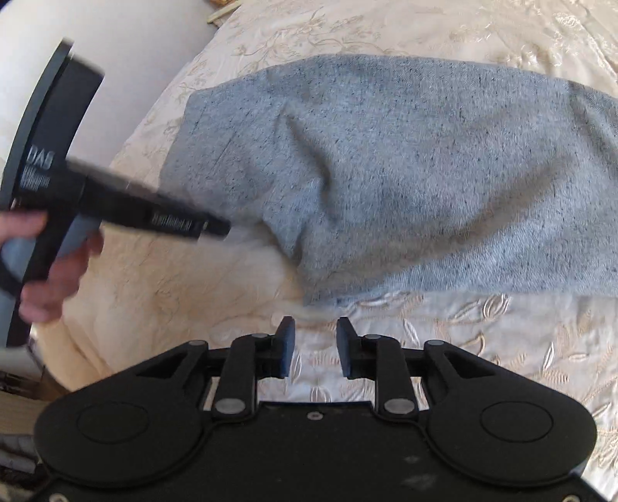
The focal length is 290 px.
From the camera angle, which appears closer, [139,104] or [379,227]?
[379,227]

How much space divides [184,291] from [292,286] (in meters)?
0.124

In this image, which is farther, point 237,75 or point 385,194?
point 237,75

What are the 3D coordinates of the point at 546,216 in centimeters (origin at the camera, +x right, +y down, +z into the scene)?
(13.8, -2.5, 13.1)

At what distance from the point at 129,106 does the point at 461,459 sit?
62.43 inches

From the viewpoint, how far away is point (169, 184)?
31.2 cm

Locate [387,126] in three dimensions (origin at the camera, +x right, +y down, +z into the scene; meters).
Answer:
(0.055, -0.101, 0.203)

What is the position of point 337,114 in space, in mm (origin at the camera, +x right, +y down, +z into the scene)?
(18, -121, 225)

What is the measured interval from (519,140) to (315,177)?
15.4 centimetres

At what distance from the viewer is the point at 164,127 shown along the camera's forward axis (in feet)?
1.440

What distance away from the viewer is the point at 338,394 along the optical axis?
159 millimetres

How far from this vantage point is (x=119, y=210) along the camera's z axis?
138 millimetres

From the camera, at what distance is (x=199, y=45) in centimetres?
127.5

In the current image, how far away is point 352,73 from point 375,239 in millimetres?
169

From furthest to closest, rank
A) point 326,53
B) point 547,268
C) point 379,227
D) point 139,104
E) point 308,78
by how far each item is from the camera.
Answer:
point 139,104 > point 326,53 > point 308,78 > point 379,227 > point 547,268

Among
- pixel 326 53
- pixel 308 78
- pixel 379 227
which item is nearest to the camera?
pixel 379 227

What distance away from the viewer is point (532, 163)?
0.142 m

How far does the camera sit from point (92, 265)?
40.1cm

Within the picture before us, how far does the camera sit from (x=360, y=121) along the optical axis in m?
0.214

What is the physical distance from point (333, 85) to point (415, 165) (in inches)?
4.80

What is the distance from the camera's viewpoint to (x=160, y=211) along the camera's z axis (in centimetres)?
17.0

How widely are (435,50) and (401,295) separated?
0.839 feet

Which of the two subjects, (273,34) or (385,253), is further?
(273,34)
